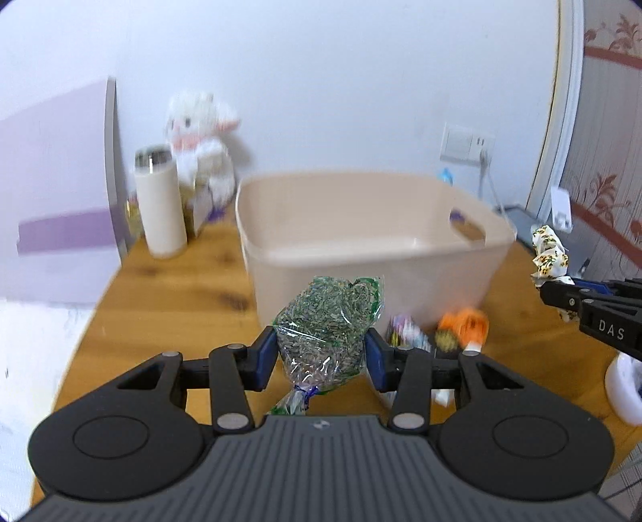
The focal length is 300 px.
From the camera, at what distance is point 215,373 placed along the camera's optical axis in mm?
83

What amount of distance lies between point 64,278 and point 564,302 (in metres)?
0.939

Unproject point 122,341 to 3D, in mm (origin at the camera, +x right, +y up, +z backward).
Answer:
(-221, -88, -272)

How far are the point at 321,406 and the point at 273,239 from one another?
242 millimetres

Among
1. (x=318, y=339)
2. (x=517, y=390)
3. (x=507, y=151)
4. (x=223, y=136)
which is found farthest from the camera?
(x=507, y=151)

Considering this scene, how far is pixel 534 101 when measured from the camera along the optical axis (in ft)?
2.040

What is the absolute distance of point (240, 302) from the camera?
34.5cm

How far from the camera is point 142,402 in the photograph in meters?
0.059

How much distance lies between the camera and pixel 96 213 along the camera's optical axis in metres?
0.525

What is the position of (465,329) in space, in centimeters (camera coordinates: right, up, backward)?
(15.7, -7.3, -29.6)

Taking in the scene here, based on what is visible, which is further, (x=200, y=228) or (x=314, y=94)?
(x=314, y=94)

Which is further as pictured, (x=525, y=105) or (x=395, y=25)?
(x=525, y=105)

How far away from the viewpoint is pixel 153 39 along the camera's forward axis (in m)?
0.429

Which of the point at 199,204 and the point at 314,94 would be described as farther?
the point at 314,94

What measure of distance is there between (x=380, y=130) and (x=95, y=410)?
713 mm

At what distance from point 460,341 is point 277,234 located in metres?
0.272

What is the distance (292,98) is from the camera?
1.886ft

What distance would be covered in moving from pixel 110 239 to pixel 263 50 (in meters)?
0.532

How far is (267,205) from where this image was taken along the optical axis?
38.5 centimetres

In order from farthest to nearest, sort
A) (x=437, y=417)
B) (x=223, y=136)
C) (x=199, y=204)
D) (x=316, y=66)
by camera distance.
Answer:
(x=223, y=136) → (x=316, y=66) → (x=199, y=204) → (x=437, y=417)

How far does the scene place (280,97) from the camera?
1.871 feet

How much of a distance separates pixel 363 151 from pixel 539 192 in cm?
63.9

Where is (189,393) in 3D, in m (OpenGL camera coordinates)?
(-0.121, -0.120, -0.237)
